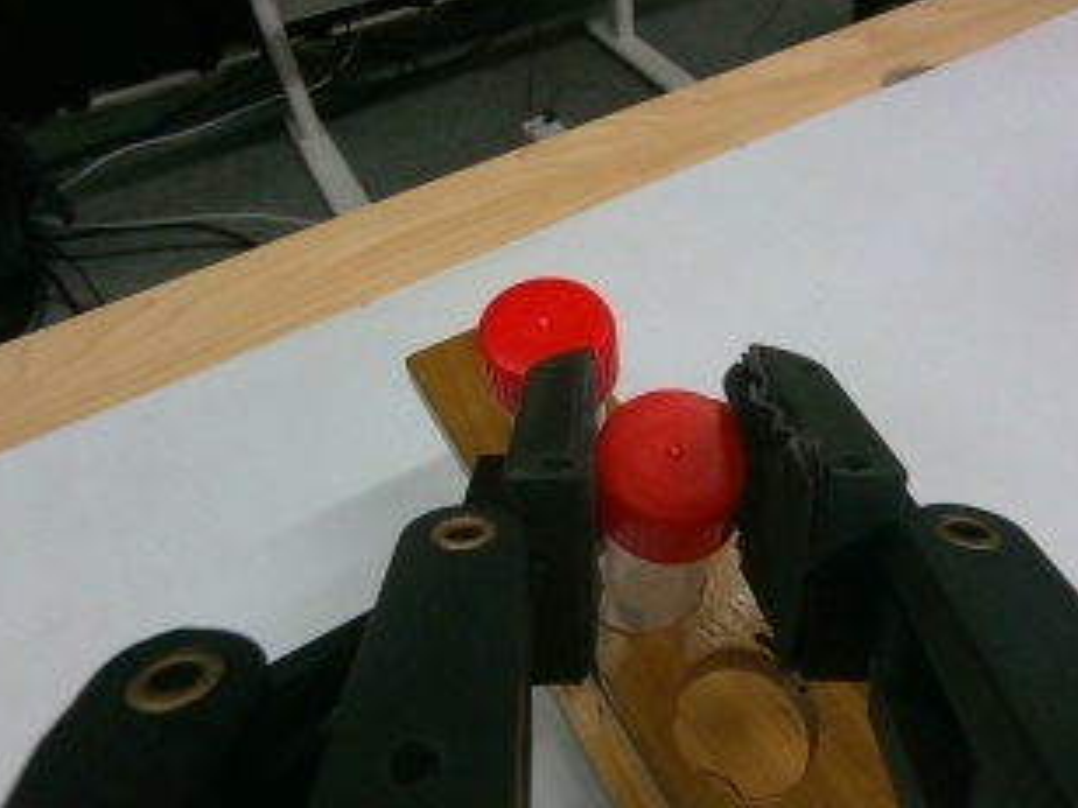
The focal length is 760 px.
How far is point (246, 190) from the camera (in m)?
1.484
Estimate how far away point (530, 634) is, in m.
0.062
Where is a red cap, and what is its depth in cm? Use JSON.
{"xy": [666, 438], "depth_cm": 9.0}
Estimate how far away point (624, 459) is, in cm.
8.9
